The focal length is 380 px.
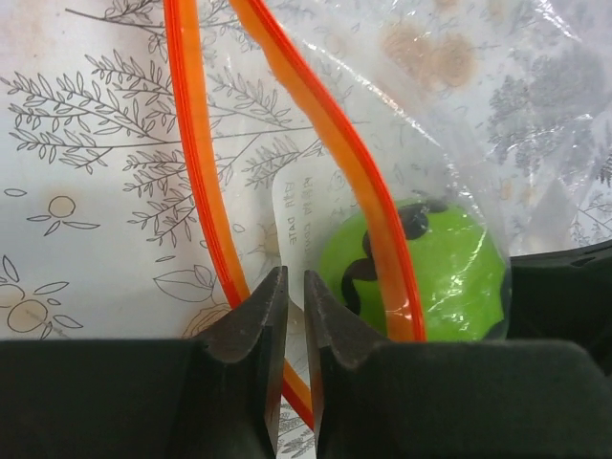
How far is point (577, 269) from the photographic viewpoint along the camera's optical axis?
0.15 metres

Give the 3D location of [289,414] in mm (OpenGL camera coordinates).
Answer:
(-5, -97, -199)

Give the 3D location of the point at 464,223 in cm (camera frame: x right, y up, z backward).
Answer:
(6.7, 0.4, -15.1)

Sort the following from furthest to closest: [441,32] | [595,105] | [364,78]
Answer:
[595,105] → [441,32] → [364,78]

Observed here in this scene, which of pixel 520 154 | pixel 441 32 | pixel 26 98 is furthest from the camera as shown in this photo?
pixel 520 154

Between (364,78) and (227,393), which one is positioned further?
(364,78)

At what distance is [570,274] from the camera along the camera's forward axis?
157 millimetres

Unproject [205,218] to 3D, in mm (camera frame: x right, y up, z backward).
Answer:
(-38, 6, -154)

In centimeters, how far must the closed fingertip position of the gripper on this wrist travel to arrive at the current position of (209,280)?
4.3

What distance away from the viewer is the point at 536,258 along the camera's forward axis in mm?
185

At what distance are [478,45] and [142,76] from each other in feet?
0.66

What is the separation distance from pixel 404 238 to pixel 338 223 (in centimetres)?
6.6

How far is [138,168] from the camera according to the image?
0.484 ft

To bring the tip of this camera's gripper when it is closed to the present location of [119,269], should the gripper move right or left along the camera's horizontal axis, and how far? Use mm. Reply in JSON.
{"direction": "left", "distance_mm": 70}

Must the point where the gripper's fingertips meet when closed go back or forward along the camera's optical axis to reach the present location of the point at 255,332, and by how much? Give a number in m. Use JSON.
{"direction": "back", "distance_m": 0.065}

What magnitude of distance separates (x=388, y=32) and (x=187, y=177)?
0.13 m

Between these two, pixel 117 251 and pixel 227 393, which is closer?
pixel 227 393

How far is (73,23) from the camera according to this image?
131mm

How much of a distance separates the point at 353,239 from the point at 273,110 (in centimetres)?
6.9

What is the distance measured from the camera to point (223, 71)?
0.519ft

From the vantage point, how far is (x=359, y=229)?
165 mm

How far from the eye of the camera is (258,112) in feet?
0.55

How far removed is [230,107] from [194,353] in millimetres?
141

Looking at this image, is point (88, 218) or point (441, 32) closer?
point (88, 218)

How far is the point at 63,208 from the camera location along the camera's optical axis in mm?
137

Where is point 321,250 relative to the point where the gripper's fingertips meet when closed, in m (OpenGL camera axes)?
(0.013, 0.009, -0.043)

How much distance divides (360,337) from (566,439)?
5.4 centimetres
